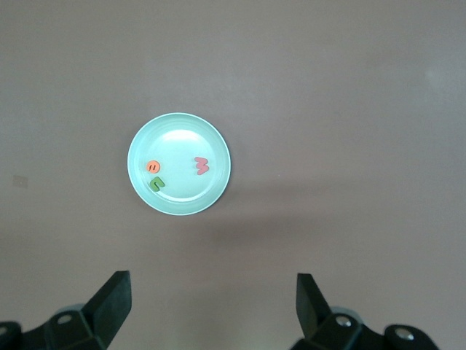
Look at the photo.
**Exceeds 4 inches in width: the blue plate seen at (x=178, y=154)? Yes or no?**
Yes.

